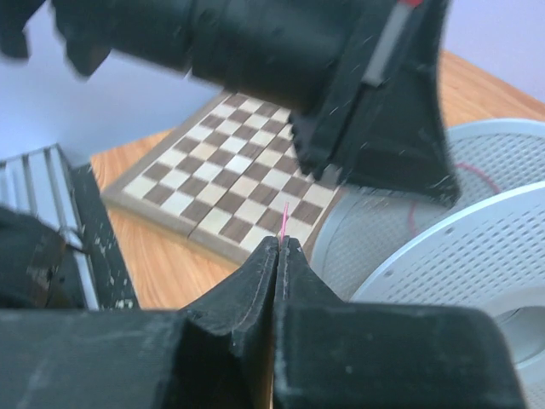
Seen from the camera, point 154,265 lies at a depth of 42.8 cm.
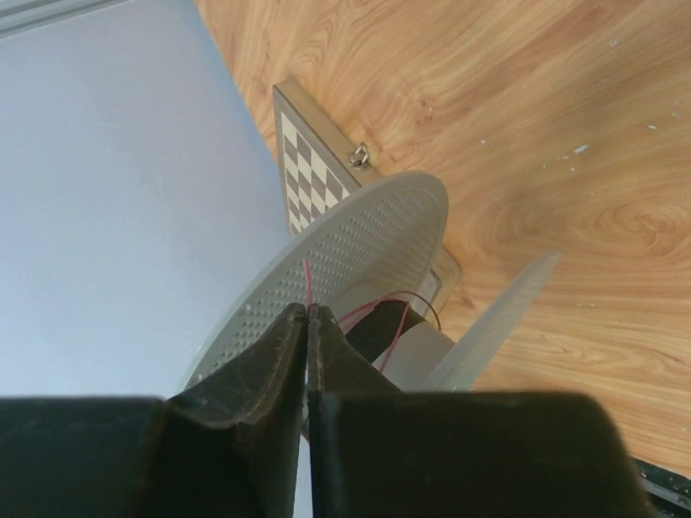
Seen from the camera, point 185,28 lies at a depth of 72.1 cm.
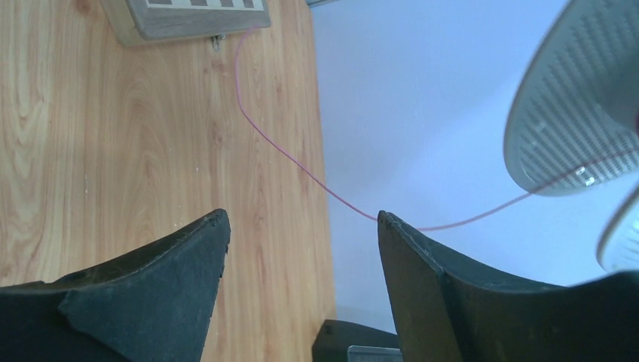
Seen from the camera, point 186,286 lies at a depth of 9.9 cm.
